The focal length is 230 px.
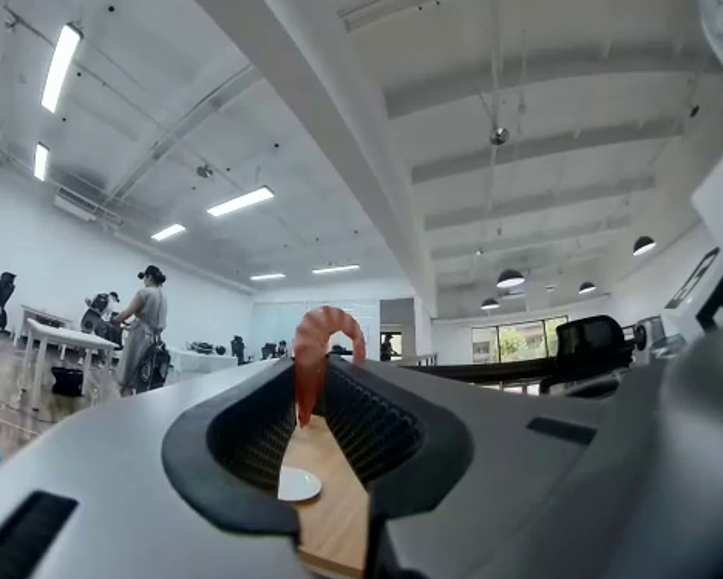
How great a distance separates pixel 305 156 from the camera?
119.51 inches

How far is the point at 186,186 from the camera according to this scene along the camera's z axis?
3.262 meters

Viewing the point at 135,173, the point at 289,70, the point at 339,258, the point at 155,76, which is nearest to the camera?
the point at 289,70

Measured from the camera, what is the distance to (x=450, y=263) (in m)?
6.677

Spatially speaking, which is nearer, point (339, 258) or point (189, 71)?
point (189, 71)

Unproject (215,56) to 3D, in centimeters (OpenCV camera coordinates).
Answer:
(-130.1, -222.2, 125.2)

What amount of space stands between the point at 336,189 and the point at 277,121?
1675mm

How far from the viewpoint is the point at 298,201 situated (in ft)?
13.595

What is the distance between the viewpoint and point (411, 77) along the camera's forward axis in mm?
1971

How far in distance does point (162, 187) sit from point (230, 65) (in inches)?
124.31

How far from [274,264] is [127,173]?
4.850 metres

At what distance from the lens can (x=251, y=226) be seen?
4.909 m

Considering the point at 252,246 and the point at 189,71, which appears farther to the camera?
the point at 252,246

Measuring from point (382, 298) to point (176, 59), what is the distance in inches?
242.54

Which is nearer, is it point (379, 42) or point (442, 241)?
point (379, 42)

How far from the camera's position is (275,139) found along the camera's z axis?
264.0 centimetres

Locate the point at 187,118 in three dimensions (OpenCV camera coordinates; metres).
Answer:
(-1.955, -1.962, 1.749)

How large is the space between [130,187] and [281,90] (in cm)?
452.8

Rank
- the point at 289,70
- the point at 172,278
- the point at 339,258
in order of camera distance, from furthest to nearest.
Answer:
1. the point at 339,258
2. the point at 172,278
3. the point at 289,70

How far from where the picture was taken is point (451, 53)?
168.0 centimetres

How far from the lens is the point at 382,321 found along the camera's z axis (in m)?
6.222

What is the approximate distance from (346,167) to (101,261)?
18.181 feet

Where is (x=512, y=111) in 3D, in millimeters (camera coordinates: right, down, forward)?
(2132, -2192, 2387)
